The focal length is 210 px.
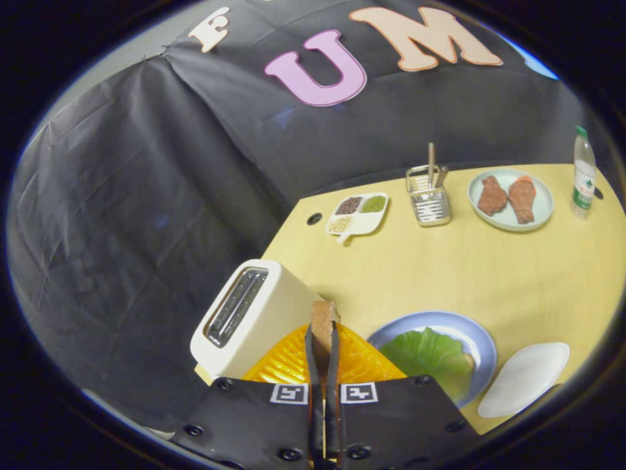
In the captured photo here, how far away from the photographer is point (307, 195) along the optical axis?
2.903ft

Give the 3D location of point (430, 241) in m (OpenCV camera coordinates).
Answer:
(0.231, 0.012, 0.379)

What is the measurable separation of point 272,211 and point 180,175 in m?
0.447

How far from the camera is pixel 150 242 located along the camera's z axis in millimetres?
583

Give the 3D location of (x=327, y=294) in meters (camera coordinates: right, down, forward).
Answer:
(0.029, 0.137, 0.412)

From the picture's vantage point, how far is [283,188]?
2.957 ft

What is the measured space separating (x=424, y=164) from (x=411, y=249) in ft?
1.304

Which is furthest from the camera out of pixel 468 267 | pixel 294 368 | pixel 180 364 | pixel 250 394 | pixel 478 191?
pixel 180 364

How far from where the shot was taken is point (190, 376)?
573mm

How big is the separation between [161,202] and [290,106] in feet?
1.908

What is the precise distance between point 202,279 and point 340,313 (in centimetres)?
58.4

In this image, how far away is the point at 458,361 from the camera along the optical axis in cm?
17.5

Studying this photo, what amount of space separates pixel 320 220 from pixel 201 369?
0.602 metres

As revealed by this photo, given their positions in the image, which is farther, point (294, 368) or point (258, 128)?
point (258, 128)

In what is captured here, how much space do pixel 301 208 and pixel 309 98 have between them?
1.469 ft

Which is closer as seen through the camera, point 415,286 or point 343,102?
point 415,286

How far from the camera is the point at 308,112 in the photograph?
0.602 meters

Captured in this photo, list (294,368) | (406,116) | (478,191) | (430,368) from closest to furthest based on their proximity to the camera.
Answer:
(294,368)
(430,368)
(478,191)
(406,116)

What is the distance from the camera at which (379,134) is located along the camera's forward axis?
1.919 ft

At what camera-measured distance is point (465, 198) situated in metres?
0.397

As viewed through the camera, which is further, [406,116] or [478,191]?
[406,116]

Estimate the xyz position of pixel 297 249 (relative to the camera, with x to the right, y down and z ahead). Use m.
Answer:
(-0.043, 0.044, 0.591)

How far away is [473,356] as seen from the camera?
174mm
